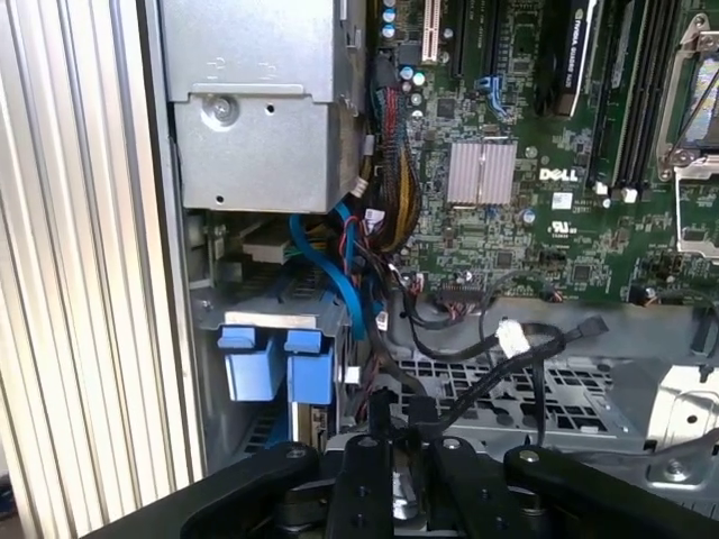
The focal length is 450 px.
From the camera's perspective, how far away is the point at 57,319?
0.401 m

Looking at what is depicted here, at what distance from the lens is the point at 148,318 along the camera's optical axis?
1.297 feet

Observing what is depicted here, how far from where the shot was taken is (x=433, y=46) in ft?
0.910

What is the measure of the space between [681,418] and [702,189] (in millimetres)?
156

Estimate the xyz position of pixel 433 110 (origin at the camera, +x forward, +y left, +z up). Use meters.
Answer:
(0.301, -0.049, 0.112)

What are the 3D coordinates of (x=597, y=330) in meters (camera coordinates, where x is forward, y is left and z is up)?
(0.338, -0.181, -0.043)

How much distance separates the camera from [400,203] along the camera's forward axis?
0.245m

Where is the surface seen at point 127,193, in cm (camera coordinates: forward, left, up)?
(36.3, 19.2, 6.7)

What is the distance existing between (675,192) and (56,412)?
1.847 feet

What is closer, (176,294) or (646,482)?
(176,294)

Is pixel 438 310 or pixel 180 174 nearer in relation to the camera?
pixel 180 174

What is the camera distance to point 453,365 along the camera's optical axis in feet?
1.172

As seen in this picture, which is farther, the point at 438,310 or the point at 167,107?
the point at 438,310

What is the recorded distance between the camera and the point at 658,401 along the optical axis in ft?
0.871

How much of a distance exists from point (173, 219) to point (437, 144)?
19.2cm

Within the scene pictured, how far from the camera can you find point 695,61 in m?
0.280

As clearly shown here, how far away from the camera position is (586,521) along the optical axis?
8.9 cm

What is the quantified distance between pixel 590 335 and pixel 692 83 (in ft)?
0.599

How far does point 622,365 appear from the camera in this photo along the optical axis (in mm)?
304

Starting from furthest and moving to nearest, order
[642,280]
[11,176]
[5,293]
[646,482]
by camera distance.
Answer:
1. [5,293]
2. [11,176]
3. [642,280]
4. [646,482]

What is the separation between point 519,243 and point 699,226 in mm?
125

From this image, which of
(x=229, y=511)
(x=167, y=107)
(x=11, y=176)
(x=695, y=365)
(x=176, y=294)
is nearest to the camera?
(x=229, y=511)
